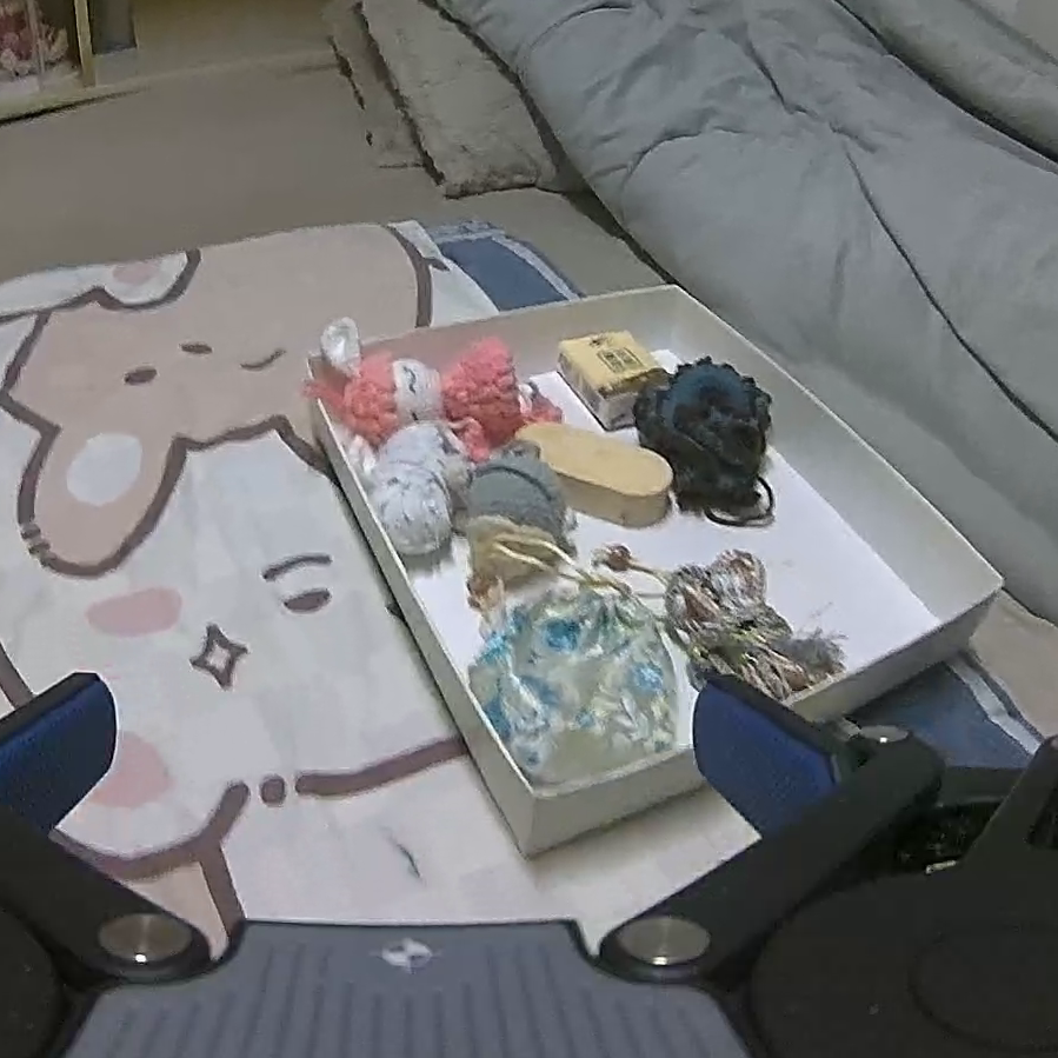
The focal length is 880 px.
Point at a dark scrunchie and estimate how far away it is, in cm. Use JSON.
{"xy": [706, 430], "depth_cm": 44.2}
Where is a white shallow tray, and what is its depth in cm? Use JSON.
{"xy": [892, 513], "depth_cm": 42.0}
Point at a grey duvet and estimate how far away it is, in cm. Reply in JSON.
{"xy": [879, 150], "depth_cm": 60.2}
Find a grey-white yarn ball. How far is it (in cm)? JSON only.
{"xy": [414, 496], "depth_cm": 42.3}
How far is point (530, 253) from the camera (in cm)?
69.1
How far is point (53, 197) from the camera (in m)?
0.823
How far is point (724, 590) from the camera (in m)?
0.374
